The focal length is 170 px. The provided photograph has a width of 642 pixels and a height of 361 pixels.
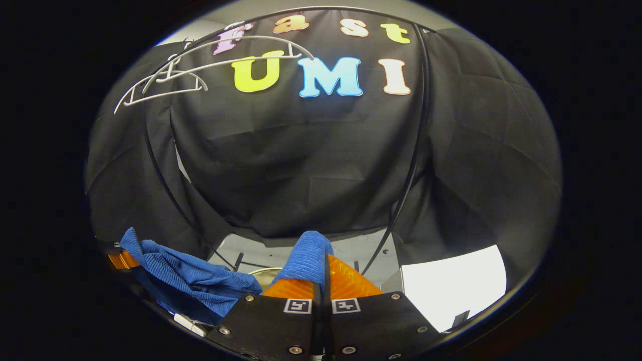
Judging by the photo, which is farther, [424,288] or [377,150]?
[377,150]

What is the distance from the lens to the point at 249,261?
3.098ft

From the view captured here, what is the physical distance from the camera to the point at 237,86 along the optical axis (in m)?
0.66

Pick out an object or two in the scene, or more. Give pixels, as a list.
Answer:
- white hangers [170, 80]

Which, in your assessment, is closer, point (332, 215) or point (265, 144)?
point (265, 144)

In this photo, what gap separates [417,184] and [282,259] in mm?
1123

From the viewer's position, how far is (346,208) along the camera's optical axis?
1.08 metres

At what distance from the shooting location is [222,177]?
0.93 metres

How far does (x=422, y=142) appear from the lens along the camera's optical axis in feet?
1.02

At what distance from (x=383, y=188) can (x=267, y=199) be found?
79.1 cm

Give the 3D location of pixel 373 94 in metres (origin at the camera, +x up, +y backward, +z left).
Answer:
(0.587, -0.752, -0.295)

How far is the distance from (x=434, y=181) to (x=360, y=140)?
555mm

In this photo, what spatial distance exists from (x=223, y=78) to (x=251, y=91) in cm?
23.3

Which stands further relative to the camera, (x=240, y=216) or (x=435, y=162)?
(x=240, y=216)

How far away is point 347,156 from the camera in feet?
3.03

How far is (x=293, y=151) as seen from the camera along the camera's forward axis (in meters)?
0.90

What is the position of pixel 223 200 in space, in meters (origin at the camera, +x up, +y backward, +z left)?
(-0.132, -1.012, 0.727)

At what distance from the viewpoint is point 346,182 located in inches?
39.04
